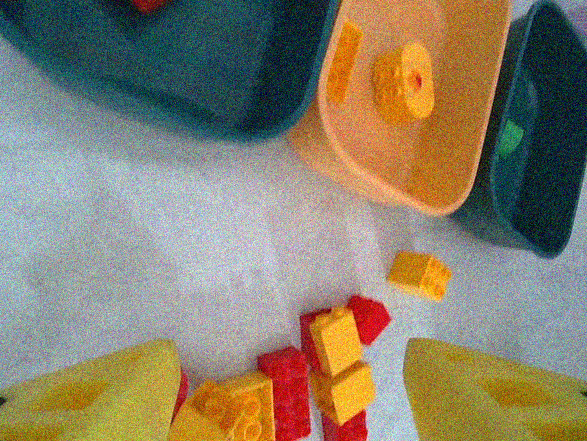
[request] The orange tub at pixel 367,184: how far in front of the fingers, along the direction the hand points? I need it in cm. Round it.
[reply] That'd be 17 cm.
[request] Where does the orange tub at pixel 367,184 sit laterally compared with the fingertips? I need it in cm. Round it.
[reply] Roughly 5 cm right for the orange tub at pixel 367,184.
